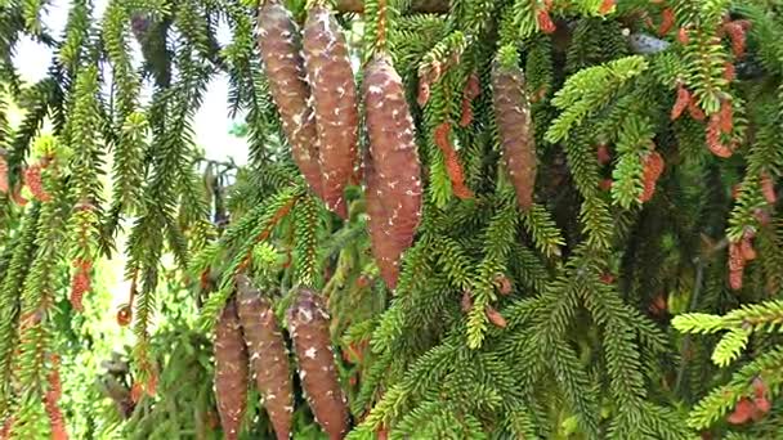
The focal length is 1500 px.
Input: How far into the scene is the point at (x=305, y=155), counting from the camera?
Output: About 588 millimeters from the camera.
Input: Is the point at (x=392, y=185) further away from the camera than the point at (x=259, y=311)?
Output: No
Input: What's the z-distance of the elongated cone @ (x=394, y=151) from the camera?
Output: About 562 millimeters.
